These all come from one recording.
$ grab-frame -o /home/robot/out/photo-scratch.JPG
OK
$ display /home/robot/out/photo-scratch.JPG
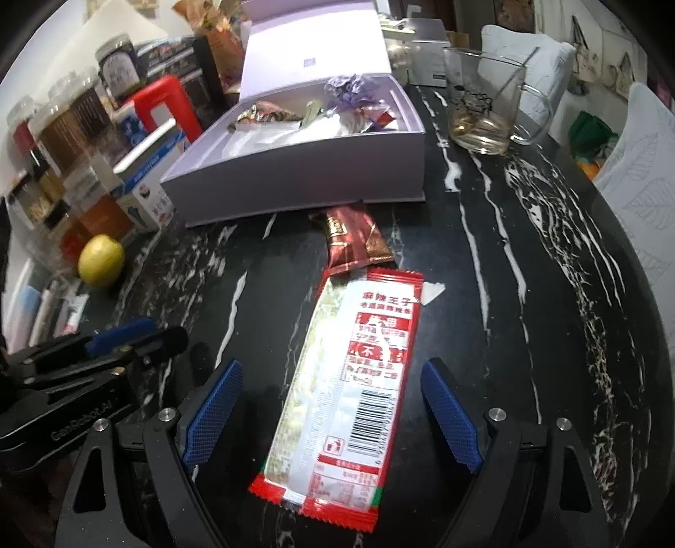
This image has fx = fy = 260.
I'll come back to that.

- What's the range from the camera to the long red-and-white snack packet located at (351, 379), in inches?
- 4.5 in.
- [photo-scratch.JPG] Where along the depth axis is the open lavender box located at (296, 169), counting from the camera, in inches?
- 6.8 in.
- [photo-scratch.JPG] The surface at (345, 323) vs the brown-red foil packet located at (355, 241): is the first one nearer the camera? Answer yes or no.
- Yes.
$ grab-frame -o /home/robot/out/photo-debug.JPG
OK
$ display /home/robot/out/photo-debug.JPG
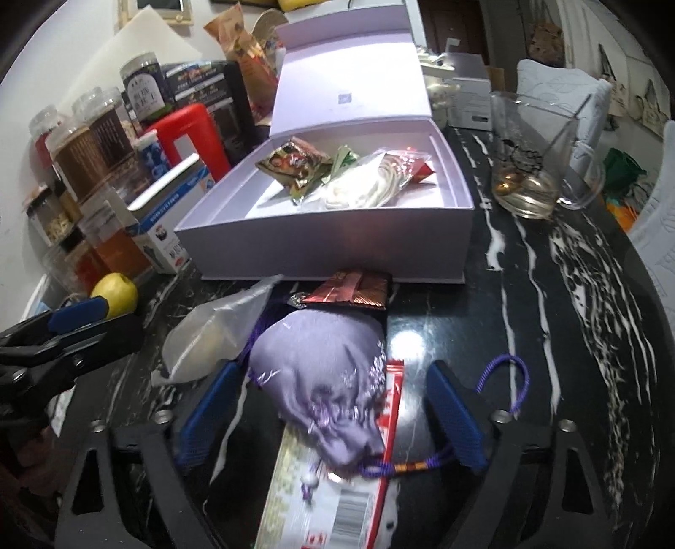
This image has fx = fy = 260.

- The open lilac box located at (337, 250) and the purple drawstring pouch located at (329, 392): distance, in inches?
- 3.7 in.
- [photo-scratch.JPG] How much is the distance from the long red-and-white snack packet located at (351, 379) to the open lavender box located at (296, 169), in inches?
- 5.7 in.
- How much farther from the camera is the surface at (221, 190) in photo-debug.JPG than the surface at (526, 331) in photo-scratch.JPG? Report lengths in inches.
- 4.9 in.
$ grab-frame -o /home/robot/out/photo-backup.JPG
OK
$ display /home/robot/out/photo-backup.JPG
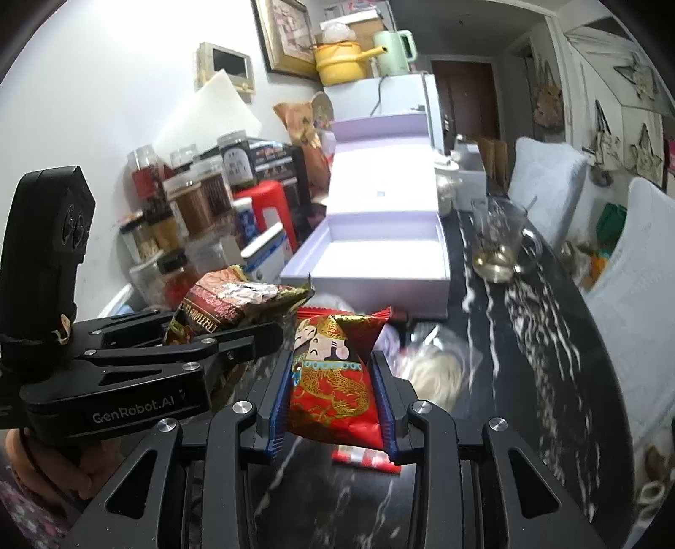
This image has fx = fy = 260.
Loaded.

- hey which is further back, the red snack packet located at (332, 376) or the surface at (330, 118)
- The surface at (330, 118).
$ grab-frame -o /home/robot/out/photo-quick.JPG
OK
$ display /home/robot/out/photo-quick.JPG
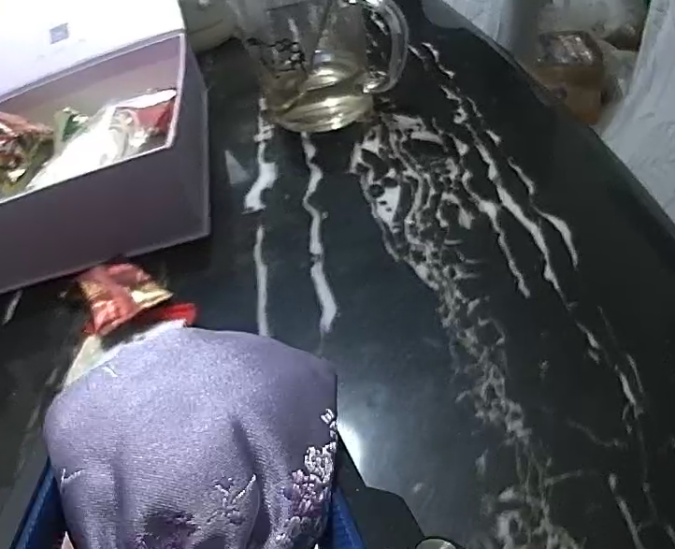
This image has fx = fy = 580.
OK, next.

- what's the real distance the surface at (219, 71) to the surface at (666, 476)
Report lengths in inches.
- 19.0 in.
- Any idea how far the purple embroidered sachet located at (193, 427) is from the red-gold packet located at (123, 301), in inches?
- 7.4 in.
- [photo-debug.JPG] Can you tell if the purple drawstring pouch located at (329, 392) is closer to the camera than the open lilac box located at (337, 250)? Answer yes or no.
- Yes.
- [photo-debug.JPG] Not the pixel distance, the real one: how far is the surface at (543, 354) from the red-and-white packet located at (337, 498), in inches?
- 5.4 in.
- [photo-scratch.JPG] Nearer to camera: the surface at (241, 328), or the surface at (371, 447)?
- The surface at (371, 447).
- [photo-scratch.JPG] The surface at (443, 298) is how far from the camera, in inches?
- 5.5 in.
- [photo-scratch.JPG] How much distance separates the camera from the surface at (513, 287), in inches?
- 5.2 in.
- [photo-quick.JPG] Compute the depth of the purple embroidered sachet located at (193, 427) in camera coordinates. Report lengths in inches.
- 3.7 in.
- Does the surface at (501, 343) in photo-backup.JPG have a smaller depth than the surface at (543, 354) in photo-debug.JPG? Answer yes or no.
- No.
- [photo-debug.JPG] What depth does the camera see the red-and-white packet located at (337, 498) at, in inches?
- 3.4 in.
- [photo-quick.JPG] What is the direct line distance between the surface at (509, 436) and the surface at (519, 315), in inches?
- 2.3 in.
